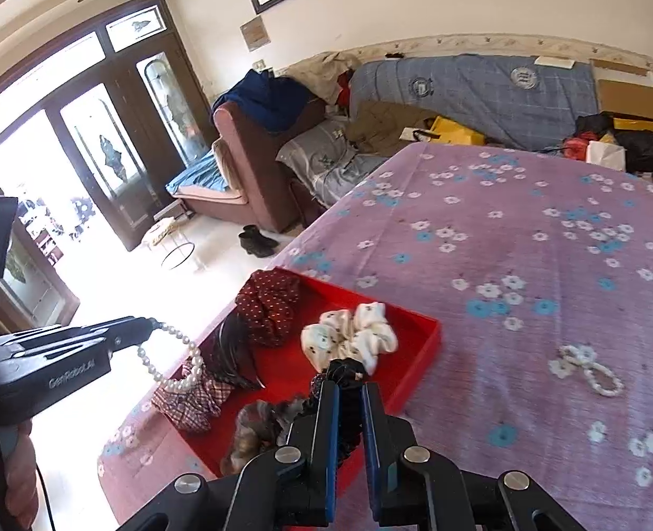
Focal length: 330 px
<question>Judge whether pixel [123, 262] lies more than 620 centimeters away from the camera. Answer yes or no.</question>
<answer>No</answer>
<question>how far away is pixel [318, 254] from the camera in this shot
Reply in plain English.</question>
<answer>48.0 centimeters.</answer>
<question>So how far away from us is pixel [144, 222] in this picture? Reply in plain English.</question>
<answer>I'd say 321.8 centimeters.</answer>
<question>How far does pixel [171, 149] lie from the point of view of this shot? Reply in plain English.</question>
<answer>Its depth is about 321.1 centimeters.</answer>
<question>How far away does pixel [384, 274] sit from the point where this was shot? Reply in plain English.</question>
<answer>It's about 41.0 centimeters away.</answer>
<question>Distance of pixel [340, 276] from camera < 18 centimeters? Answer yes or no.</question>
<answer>No</answer>
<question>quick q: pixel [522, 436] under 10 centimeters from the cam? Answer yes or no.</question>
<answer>No</answer>
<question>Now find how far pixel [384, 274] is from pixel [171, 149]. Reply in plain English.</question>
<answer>About 361.4 centimeters apart.</answer>
